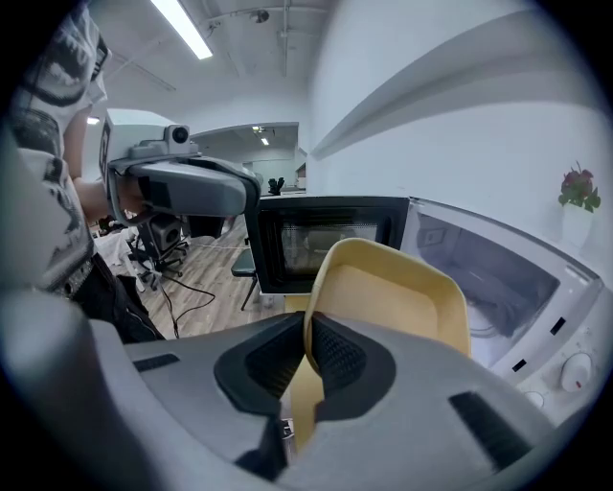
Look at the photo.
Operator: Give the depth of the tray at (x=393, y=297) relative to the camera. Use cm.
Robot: 14.3 centimeters
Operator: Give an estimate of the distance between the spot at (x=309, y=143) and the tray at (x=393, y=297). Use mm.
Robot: 3110 millimeters
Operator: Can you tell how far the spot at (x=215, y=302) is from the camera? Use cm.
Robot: 119.6 centimeters
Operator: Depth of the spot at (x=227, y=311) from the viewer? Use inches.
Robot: 44.0 inches
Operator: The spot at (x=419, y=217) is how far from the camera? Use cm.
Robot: 27.0 centimeters
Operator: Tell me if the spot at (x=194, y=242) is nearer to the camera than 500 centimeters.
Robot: yep
